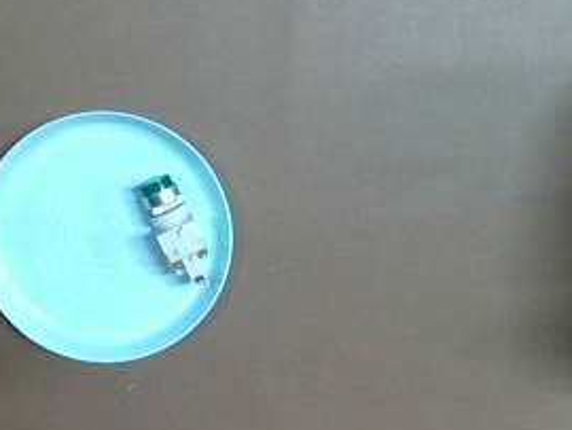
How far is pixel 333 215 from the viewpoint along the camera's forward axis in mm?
618

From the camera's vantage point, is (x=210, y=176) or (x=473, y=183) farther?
(x=473, y=183)

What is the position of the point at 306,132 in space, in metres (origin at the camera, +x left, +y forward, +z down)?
(-0.012, 0.603, -0.059)

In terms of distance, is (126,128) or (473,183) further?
(473,183)

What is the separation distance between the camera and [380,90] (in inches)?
23.88

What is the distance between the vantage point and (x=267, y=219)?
0.61 meters

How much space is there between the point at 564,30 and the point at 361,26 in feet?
0.47

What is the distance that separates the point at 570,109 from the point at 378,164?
5.62 inches

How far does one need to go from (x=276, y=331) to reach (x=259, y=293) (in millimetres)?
33

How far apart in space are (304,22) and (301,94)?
4.9cm

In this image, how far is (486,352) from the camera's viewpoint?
657 millimetres

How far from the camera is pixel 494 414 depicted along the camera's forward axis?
0.67 metres

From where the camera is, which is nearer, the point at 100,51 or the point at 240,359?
the point at 100,51

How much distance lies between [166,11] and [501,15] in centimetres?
23.4

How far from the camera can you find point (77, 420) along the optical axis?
2.013 ft

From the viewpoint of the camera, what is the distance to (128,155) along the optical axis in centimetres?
58.0

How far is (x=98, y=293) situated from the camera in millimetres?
594

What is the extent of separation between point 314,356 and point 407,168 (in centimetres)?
15.7

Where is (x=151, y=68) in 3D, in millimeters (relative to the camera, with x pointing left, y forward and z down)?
(95, 577, -103)

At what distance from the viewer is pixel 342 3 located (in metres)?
0.59

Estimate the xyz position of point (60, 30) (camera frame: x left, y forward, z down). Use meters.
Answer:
(0.157, 0.562, -0.128)
